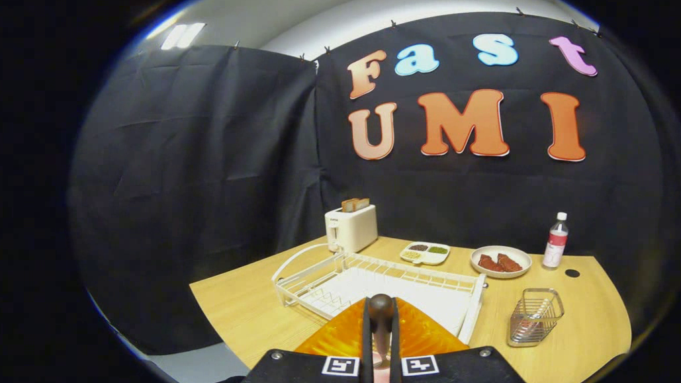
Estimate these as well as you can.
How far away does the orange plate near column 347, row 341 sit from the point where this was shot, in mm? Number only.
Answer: 78
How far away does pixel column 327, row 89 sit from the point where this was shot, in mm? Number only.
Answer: 1168
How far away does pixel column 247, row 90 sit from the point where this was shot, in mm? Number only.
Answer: 942
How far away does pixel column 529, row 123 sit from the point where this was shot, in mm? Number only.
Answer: 502
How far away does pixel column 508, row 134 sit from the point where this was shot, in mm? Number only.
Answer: 565
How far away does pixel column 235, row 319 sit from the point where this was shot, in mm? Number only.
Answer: 356
